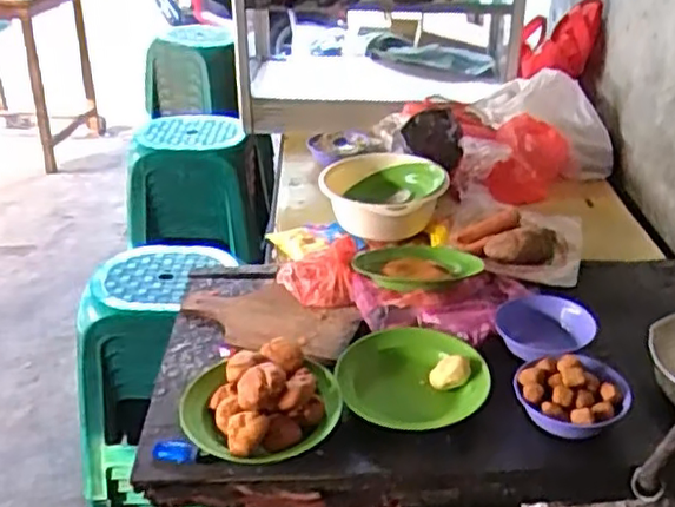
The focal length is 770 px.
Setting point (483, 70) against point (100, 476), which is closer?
point (100, 476)

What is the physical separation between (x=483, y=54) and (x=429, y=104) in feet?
1.48

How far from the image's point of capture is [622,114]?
179.2cm

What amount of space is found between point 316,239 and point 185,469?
2.117 feet

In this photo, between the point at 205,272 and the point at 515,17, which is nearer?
the point at 205,272

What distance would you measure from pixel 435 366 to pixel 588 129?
92.0 cm

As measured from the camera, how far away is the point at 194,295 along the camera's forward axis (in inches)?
53.65

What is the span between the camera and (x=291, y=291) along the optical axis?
132.8 centimetres

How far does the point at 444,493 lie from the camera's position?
1026mm

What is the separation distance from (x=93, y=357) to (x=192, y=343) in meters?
0.46

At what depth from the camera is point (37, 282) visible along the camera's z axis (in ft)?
9.16

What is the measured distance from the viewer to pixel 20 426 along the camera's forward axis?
2266mm

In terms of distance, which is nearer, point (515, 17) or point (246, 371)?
point (246, 371)

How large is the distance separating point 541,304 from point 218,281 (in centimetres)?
57.6

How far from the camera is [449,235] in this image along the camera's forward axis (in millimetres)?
1469

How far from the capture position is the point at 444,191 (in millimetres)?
1525

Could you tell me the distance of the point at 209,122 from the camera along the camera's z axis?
2218mm

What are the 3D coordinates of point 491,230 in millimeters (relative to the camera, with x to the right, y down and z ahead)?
(300, -45, 1494)

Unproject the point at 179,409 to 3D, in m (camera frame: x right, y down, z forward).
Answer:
(-0.223, 0.220, 1.091)

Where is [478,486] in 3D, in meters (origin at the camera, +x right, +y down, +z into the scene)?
(0.187, 0.307, 1.014)

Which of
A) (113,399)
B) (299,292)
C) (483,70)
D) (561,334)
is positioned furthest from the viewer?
(483,70)

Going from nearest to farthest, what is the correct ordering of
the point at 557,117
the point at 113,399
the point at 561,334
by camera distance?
1. the point at 561,334
2. the point at 113,399
3. the point at 557,117

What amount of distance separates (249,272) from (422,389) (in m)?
0.45
